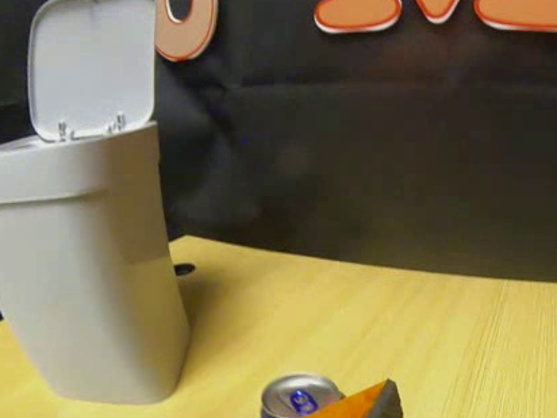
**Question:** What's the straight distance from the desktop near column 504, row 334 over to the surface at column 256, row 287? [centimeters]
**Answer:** 35.2 cm.

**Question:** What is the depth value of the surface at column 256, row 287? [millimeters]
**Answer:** 626 mm.

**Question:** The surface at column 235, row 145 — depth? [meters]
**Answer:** 0.684 m.

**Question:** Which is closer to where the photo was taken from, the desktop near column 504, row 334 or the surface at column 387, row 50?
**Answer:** The desktop near column 504, row 334.

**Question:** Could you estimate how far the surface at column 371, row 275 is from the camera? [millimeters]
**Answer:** 609 mm.

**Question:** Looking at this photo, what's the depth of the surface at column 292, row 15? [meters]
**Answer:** 0.539 m.

